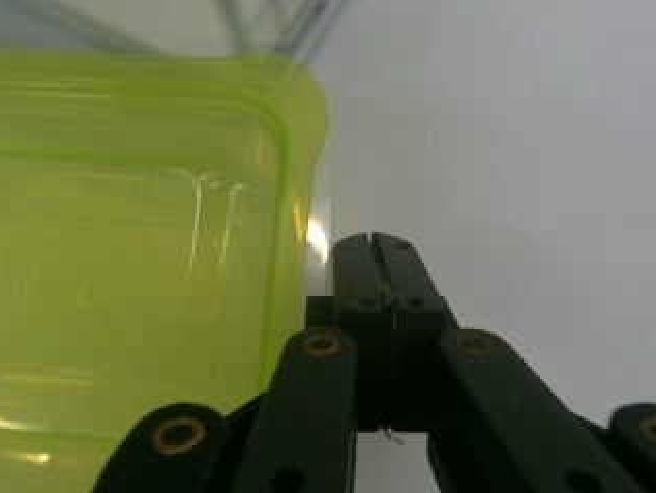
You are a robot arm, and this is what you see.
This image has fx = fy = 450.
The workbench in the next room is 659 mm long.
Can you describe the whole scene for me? A translucent lime-coloured plastic container with rounded corners fills the left side of the view. Black gripper fingers with brass-coloured rings at their joints reach up from the bottom, with their tips close together. The background is a plain pale surface, with some blurry greyish bars at the top.
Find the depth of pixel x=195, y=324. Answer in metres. 0.151 metres or so.
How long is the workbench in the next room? 659 mm
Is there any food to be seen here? No, there isn't any food in view.
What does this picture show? A black gripper is held beside a see-through yellow-green plastic container on a pale surface.
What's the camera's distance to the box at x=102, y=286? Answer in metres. That's 0.156 metres.
